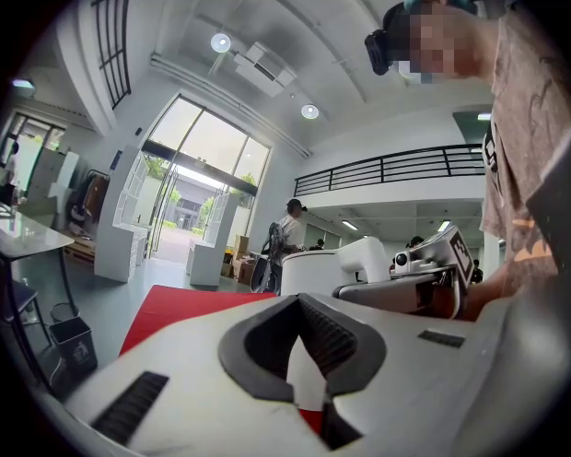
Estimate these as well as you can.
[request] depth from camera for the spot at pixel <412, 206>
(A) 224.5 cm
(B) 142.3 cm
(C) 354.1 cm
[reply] A
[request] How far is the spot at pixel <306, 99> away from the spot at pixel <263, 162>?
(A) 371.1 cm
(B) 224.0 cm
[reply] B
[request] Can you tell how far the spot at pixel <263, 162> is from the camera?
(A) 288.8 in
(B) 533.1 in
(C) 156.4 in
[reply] C
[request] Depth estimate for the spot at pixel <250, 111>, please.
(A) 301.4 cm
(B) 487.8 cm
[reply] A
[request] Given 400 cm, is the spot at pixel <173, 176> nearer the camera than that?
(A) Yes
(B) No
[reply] A
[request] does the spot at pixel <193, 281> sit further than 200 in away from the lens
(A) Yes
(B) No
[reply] B
